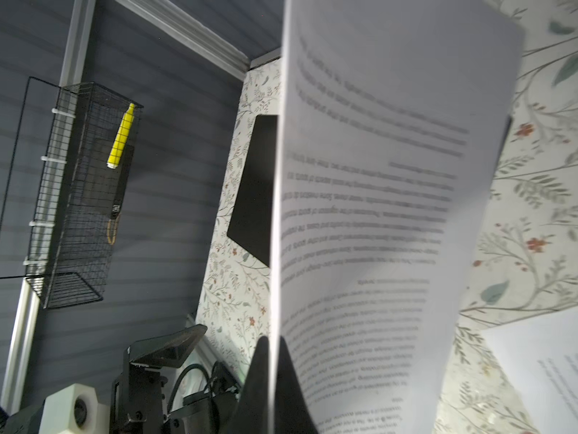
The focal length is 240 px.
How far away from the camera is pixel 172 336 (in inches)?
10.36

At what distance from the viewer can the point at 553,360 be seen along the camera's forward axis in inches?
9.74

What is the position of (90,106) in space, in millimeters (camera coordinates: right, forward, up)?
(-417, 477, 216)

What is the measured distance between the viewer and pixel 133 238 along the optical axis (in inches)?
23.76

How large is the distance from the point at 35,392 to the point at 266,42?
0.954 m

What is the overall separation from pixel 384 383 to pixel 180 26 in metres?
0.755

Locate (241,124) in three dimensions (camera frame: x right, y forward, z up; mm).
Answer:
(-133, 661, 240)

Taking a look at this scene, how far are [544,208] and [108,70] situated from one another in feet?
2.489

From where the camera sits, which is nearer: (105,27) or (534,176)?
(534,176)

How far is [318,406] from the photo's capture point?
12.5 cm

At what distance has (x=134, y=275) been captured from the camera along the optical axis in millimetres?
624

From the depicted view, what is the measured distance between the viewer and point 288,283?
0.098 meters

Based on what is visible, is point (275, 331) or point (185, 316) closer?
point (275, 331)

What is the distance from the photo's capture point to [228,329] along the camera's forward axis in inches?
23.49

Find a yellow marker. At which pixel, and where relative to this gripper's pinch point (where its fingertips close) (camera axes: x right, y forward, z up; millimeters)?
[121,137], offset (-297, 325, 183)

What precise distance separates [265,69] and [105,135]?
404 millimetres

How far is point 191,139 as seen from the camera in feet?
2.168
